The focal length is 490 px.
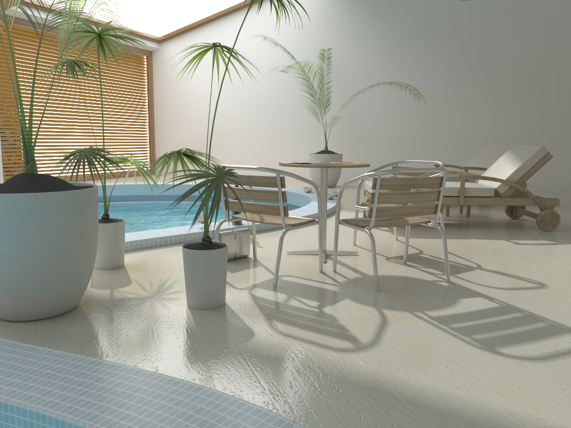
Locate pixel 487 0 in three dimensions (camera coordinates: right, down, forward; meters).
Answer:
(3.64, -3.85, 8.91)

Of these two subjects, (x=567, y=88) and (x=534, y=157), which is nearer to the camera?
(x=534, y=157)

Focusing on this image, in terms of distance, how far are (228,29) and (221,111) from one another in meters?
1.82

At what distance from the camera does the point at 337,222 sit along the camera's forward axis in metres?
3.32

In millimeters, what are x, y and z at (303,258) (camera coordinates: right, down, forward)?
(134, 342, 3763)

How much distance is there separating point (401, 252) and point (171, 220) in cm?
402

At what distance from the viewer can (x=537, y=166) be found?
16.4ft

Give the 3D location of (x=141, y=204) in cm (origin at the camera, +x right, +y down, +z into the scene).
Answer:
(-256, -17, 883)

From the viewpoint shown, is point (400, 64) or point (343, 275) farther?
point (400, 64)

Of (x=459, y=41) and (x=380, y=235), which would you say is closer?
(x=380, y=235)

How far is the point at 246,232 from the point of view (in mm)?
3759

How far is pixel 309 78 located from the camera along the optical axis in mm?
9665

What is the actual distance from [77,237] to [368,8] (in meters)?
8.88

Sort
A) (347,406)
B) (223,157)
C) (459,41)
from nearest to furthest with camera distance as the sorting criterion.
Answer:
(347,406) → (459,41) → (223,157)

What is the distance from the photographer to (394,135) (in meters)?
9.91

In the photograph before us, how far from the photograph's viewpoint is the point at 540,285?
3.12 m

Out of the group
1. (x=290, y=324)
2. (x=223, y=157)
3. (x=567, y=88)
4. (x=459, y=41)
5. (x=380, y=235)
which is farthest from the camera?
(x=223, y=157)

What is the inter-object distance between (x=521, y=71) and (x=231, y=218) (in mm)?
7538

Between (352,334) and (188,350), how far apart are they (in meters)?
0.75

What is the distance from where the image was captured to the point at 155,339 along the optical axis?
2228 mm

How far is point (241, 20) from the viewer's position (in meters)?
11.0

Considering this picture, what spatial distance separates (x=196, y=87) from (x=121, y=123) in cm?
194

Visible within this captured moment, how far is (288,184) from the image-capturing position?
10.1 meters
